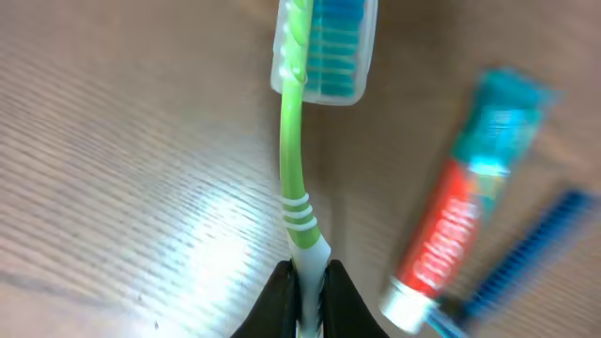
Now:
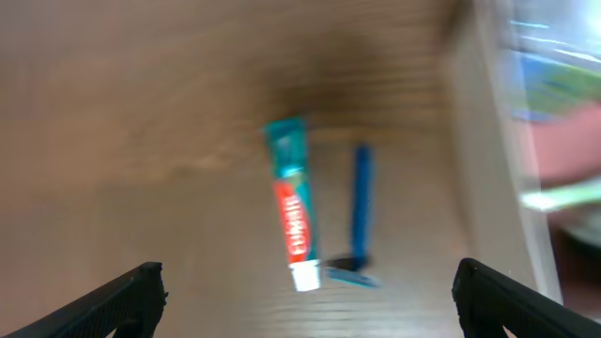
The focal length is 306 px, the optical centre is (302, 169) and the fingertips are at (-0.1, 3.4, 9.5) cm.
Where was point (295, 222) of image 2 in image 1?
[449, 241]
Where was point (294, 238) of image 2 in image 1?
[433, 261]
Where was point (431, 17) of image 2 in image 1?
out of view
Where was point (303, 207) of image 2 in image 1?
[476, 229]
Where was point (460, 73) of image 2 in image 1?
out of view
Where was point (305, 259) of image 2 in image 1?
[429, 296]
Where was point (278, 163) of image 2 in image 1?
[475, 141]
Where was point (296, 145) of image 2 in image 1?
[517, 132]
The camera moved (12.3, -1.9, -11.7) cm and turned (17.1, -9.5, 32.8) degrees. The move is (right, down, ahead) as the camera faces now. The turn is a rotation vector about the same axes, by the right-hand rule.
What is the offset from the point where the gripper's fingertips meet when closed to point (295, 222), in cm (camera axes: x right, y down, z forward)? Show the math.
Same point in image 1: (449, 241)
Lens distortion: small
Corrected for the turn = (449, 241) rotated by (-17.1, 9.5, -32.8) degrees = (579, 225)
Parallax in x = 579 - 295 = 284 px
Pixels from centre = 579 - 302 = 277 px
Depth = (focal length · move right - pixels from centre · move ahead) / parallax = (306 · 12.3 - 277 · (-11.7)) / 284 = (3763.8 - (-3240.9)) / 284 = 7004.7 / 284 = 24.7 cm
Right of the camera = (x - centre x) · depth / focal length = (295 - 302) · 24.7 / 306 = -0.6 cm
Down from the camera = (y - centre y) · depth / focal length = (222 - 169) · 24.7 / 306 = 4.3 cm
Offset = (right, down, depth) - fingertips = (-0.6, 4.3, 24.7) - (-0.1, 3.4, 9.5) = (-0.5, 0.9, 15.2) cm
Between the fingers? no
